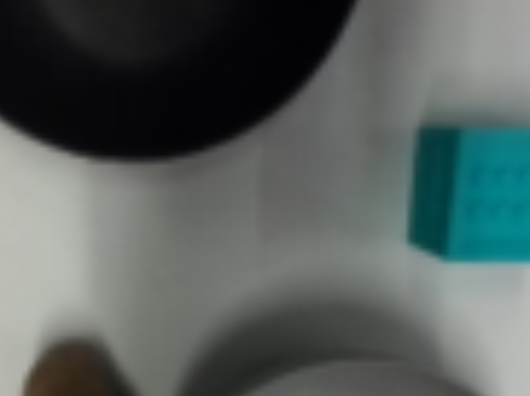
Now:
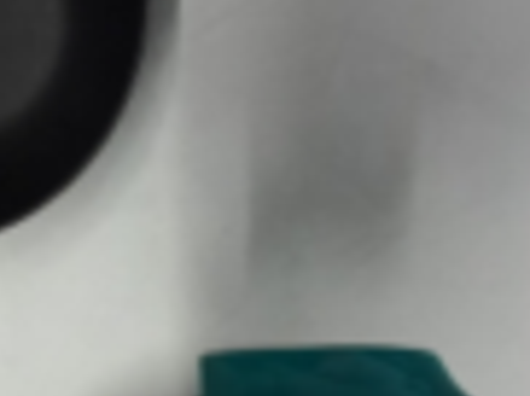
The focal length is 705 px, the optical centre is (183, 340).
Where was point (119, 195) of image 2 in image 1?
[274, 130]
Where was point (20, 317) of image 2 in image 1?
[173, 242]
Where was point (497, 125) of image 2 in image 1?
out of view
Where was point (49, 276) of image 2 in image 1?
[204, 204]
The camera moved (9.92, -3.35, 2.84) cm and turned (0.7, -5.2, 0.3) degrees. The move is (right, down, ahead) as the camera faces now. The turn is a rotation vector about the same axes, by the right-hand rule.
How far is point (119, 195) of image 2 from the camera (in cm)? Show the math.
Same point in image 1: (274, 130)
Lens distortion: small
Corrected for the turn = (274, 130) rotated by (-0.7, 5.2, -0.3) degrees = (338, 135)
Disparity in x = 338 - 119 = 219 px
Pixels from centre = 338 - 183 = 155 px
Depth = (focal length · move right - pixels from centre · move ahead) / disparity = (705 · 9.92 - 155 · 2.84) / 219 = (6993.6 - 440.2) / 219 = 6553.4 / 219 = 29.9 cm
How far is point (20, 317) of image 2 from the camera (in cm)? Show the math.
Same point in image 1: (173, 242)
Lens distortion: small
Corrected for the turn = (173, 242) rotated by (-0.7, 5.2, -0.3) degrees = (237, 250)
Disparity in x = 237 - 20 = 217 px
Pixels from centre = 237 - 183 = 54 px
Depth = (focal length · move right - pixels from centre · move ahead) / disparity = (705 · 9.92 - 54 · 2.84) / 217 = (6993.6 - 153.36) / 217 = 6840.24 / 217 = 31.5 cm
